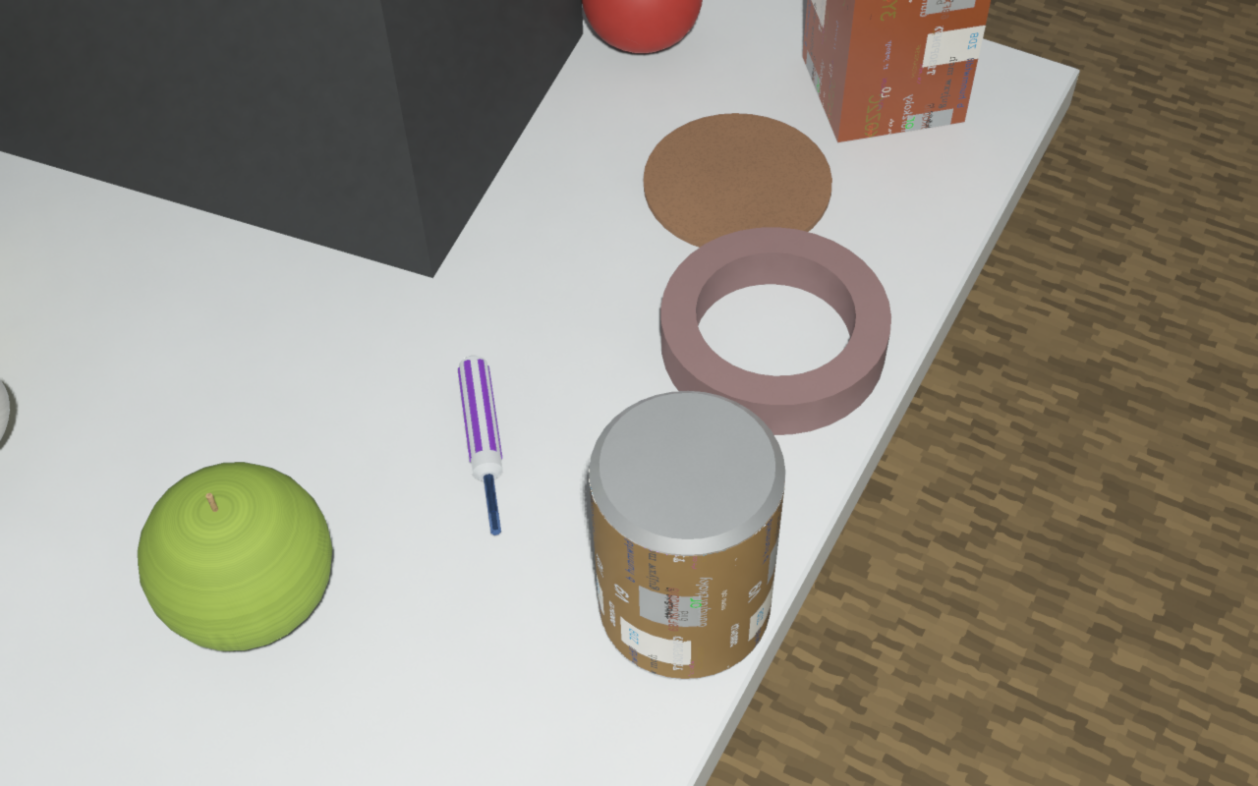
<question>How wide does the coaster at x=735, y=178 measure (m)?</question>
<answer>~0.099 m</answer>
<question>What's the actual width across the can at x=686, y=532 (m)?</question>
<answer>~0.070 m</answer>
<question>What is the depth value of the screwdriver at x=482, y=429 (m)?</question>
<answer>~0.696 m</answer>
